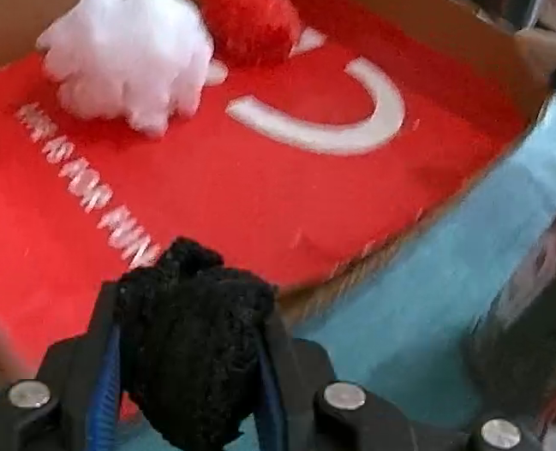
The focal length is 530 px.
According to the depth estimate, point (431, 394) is 0.216 metres from the camera.
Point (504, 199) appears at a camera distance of 0.318 metres.
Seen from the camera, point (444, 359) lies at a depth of 0.229 metres.
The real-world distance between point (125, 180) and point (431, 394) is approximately 0.179 metres.
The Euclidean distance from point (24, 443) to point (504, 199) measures 0.313 metres.
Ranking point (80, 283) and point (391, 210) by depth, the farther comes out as point (391, 210).
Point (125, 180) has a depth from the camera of 0.258 metres.
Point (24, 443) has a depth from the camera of 0.068 metres.
